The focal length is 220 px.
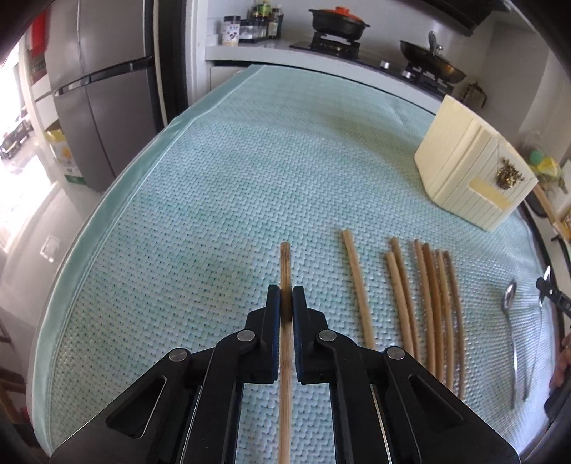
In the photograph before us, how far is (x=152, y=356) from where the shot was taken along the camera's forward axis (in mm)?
111

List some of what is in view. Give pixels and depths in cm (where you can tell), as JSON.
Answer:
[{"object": "wooden chopstick", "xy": [284, 266], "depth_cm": 13.7}, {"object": "teal woven mat", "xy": [214, 186], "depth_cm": 20.1}, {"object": "fridge", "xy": [100, 89]}]

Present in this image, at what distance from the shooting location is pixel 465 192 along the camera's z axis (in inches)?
7.98

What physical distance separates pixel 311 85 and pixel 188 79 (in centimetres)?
39.1

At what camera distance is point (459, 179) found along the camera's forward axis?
0.643 ft

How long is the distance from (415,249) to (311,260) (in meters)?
0.109

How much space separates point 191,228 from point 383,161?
0.250 meters

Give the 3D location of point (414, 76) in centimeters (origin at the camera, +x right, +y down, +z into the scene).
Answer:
(54.4, -66.5, 61.5)

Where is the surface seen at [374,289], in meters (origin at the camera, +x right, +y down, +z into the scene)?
(0.071, 0.042, 0.161)

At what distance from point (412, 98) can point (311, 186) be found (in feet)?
1.942

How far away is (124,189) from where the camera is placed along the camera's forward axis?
0.605ft

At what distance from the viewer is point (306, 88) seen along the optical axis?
15.87 inches

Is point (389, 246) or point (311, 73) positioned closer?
point (389, 246)

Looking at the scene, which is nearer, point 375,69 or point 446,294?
point 446,294

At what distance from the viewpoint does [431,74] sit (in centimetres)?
55.3

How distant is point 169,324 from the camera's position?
12.6cm

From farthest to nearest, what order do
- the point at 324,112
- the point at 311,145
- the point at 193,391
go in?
the point at 324,112
the point at 311,145
the point at 193,391

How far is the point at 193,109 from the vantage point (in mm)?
292
